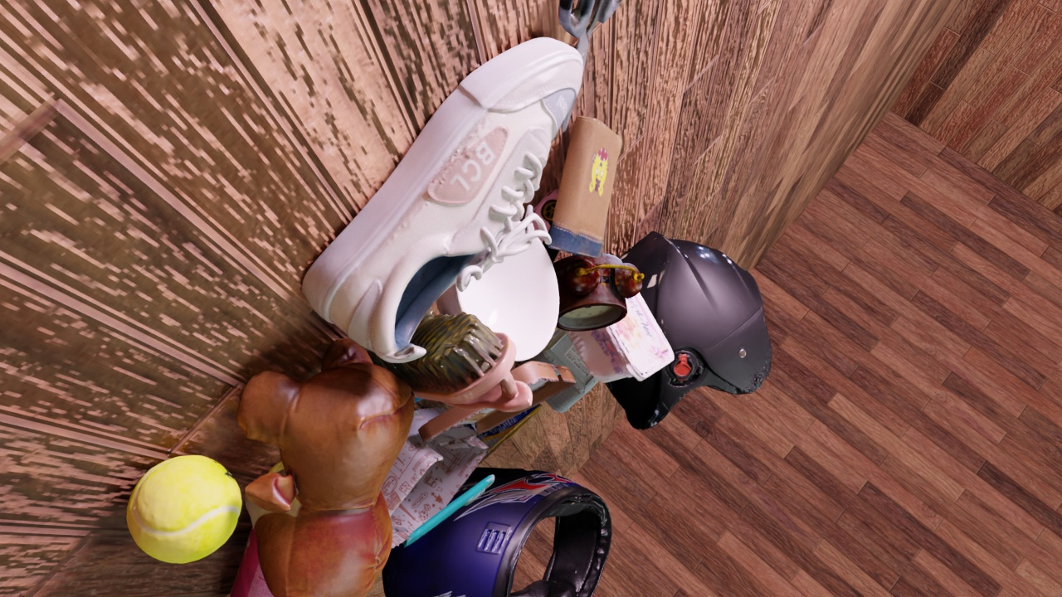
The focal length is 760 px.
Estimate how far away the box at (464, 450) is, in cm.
79.1
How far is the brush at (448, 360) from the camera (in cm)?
53.7
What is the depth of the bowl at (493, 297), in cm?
62.4
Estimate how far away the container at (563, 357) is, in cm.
99.3
